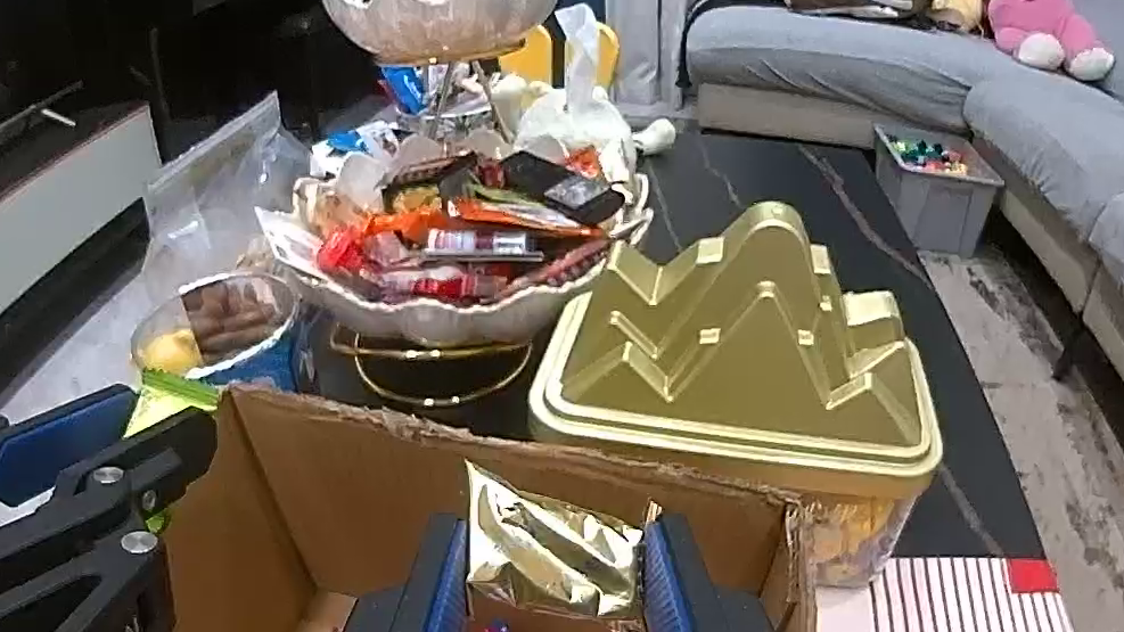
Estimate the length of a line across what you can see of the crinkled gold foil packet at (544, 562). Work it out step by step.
True span ≈ 2.1 cm
Opposite edges: (528, 605), (568, 503)
Apparent span = √((568 − 528)² + (605 − 503)²) = 110 px
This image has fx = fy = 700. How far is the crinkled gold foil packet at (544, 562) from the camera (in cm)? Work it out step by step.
Depth = focal length × true span / apparent span = 700 × 2.1 / 110 = 13.4 cm
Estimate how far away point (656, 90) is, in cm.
242.2
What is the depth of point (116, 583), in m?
0.090
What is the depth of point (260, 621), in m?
0.303
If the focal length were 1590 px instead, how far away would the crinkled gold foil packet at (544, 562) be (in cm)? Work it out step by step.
Depth = focal length × true span / apparent span = 1590 × 2.1 / 110 = 30.4 cm
